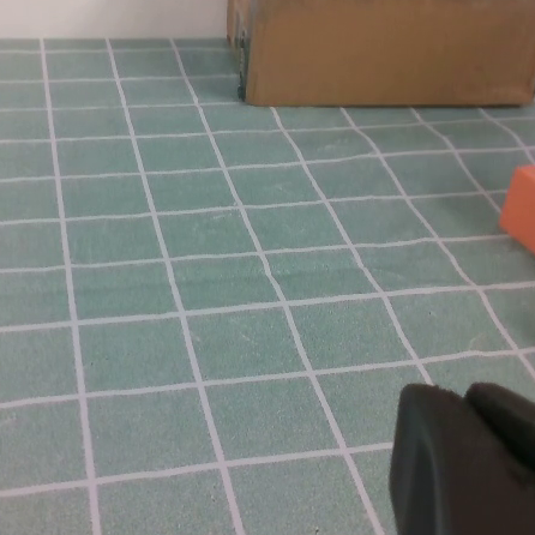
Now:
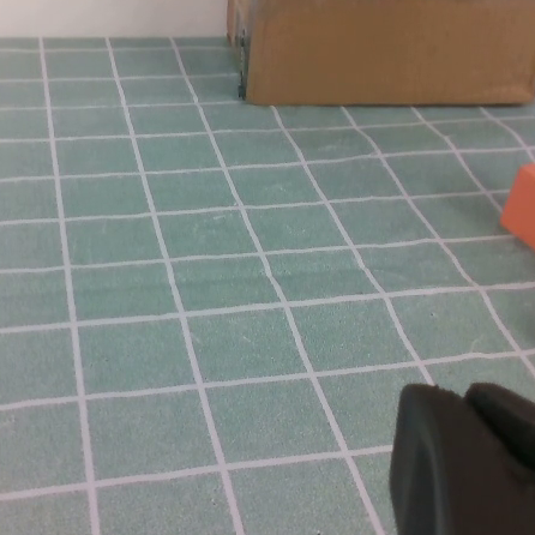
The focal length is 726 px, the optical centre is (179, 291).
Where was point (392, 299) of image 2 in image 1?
[391, 298]
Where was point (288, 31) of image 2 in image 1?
[287, 32]
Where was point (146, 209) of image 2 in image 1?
[147, 209]
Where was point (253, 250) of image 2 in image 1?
[253, 249]
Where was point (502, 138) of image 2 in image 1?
[500, 138]
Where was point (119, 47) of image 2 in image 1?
[119, 48]
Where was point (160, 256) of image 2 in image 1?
[160, 255]
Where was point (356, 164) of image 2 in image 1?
[355, 165]
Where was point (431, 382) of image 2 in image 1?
[430, 381]
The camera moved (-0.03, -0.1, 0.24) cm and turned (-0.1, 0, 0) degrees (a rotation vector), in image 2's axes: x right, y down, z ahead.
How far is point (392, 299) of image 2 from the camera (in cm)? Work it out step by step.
Same point in image 1: (391, 298)
Lens distortion: small
Corrected for the turn = (391, 298) rotated by (0.1, 0, 0) degrees = (391, 297)
Disparity in y = 297 − 299 = -2 px, too small to triangulate
Depth ≈ 34.6 cm
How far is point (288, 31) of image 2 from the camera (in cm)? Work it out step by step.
Same point in image 1: (287, 32)
Lens distortion: small
Corrected for the turn = (287, 32) rotated by (0.1, 0, 0) degrees = (287, 31)
Disparity in x = 287 − 288 = -1 px, too small to triangulate
Depth ≈ 44.9 cm
